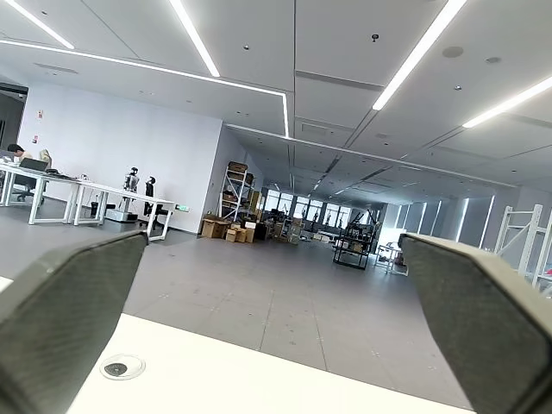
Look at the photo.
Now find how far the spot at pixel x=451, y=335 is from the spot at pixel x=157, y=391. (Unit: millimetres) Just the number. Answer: 388
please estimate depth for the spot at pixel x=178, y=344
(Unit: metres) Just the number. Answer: 0.443
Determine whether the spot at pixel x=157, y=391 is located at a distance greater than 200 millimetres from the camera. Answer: Yes
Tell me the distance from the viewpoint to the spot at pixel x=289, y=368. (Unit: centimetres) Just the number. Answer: 44.4
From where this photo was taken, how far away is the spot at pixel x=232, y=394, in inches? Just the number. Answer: 14.3
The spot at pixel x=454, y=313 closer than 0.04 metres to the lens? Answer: No
